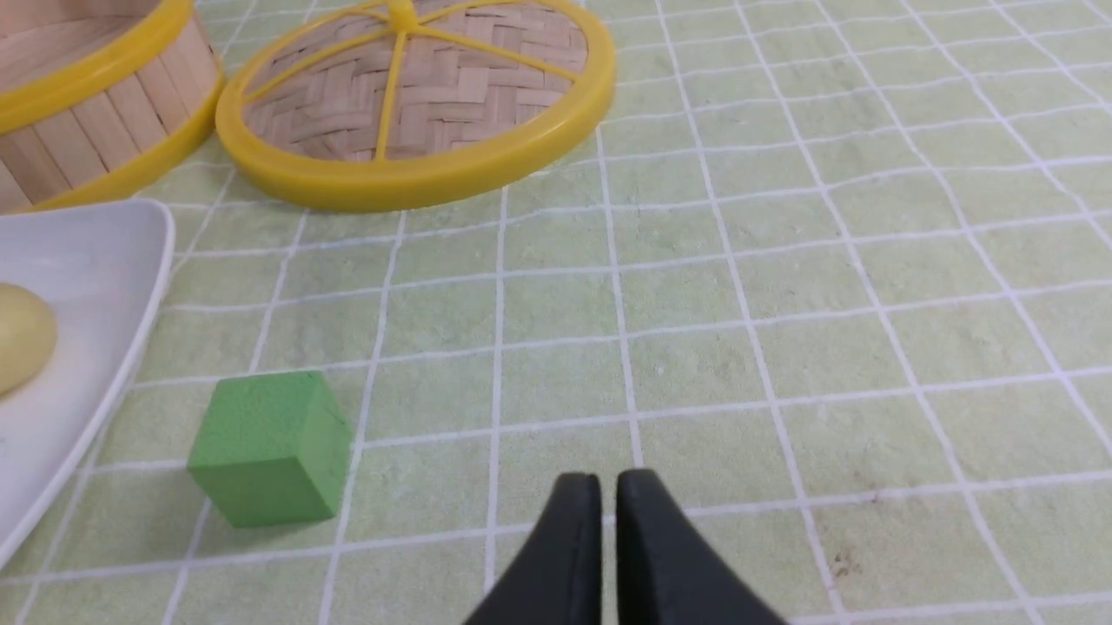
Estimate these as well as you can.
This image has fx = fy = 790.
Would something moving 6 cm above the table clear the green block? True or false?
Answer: true
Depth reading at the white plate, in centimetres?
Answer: about 35.5 cm
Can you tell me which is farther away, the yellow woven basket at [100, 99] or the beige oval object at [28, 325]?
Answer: the yellow woven basket
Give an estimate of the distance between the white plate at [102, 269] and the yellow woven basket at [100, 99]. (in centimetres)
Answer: about 9.3 cm
